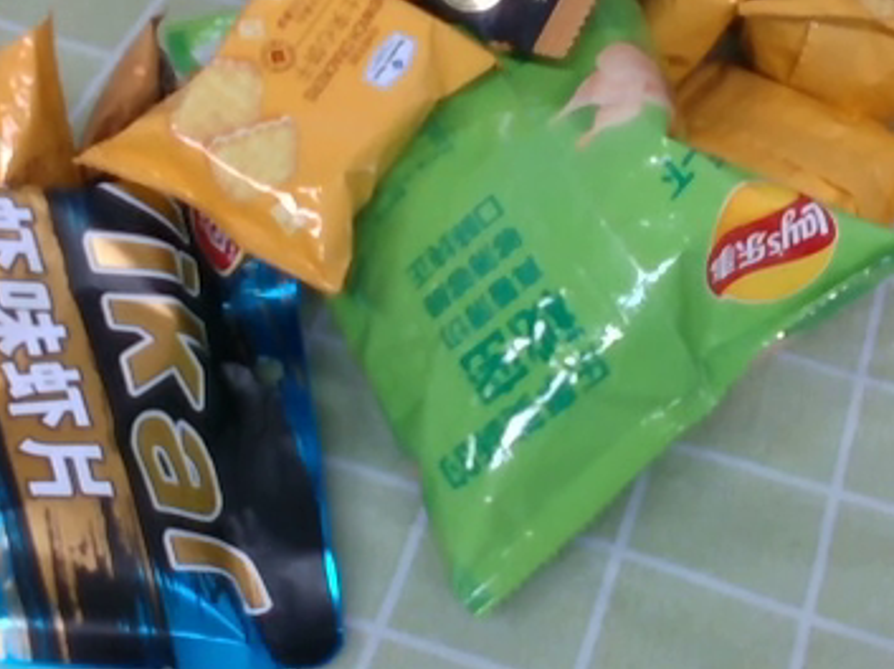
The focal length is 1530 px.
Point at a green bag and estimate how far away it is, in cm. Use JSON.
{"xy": [573, 297], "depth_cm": 35.6}
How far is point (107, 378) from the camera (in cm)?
35.5
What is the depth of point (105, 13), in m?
0.49
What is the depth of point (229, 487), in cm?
36.9
